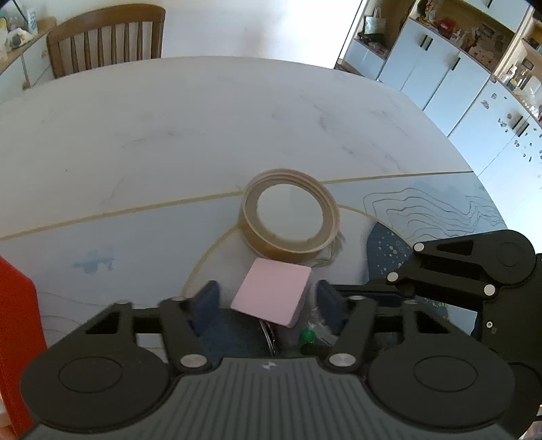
Point to the table.
Answer:
column 169, row 135
Can you tell how far pixel column 259, row 350 is from the camera in cm?
Answer:
15.2 cm
Depth to pixel column 350, row 144, please. Report lengths in cm.
Answer:
29.3 cm
Could you figure out which of the tape roll located at column 271, row 245 and pixel column 306, row 152 is farther away?
Answer:
pixel column 306, row 152
